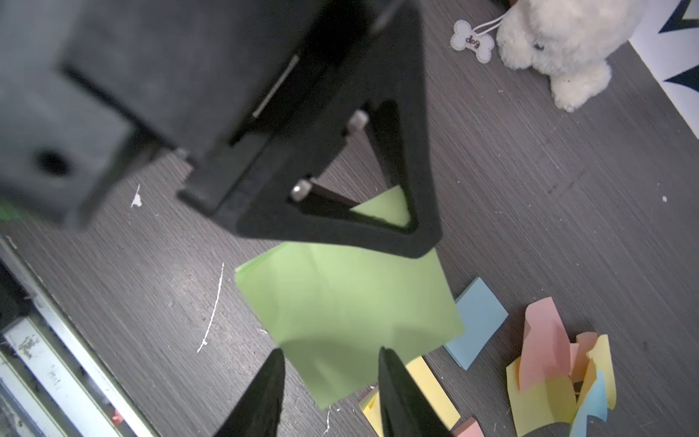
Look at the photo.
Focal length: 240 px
1. What's the distance between the surface at (628, 91) and the surface at (400, 148), in cm? Digits only.
47.0
2. What distance separates the surface at (612, 295) from the camera, in cm? Digits only.
29.4
3. Distance of the surface at (428, 255) from the lens, in cm? Digits only.
10.5
